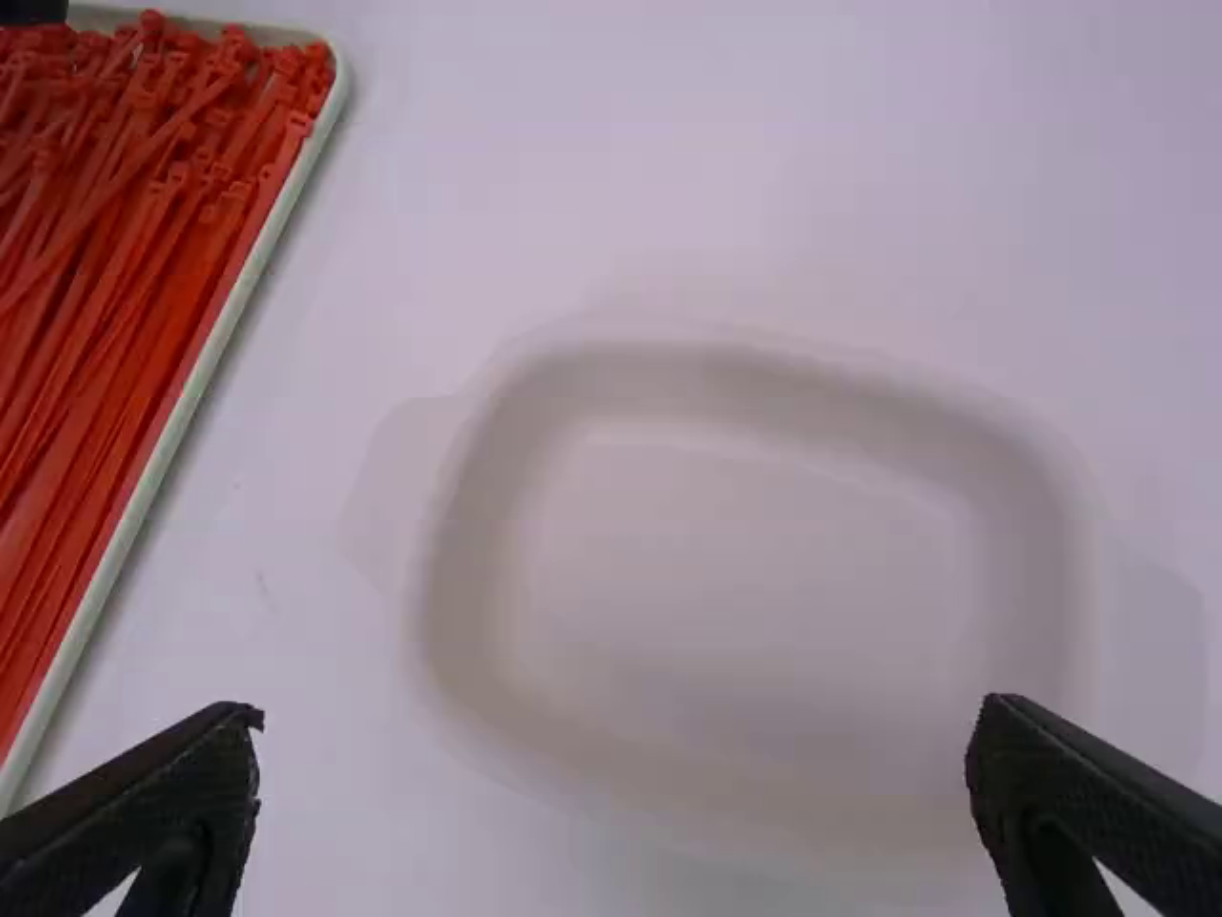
**Question:** Camera distance of the white dish at pixel column 739, row 572? Spell it out.
**Answer:** Twenty-five centimetres

**Question:** Across, is the white dish at pixel column 739, row 572 bigger than 9.6 centimetres? Reply YES or NO.
**Answer:** YES

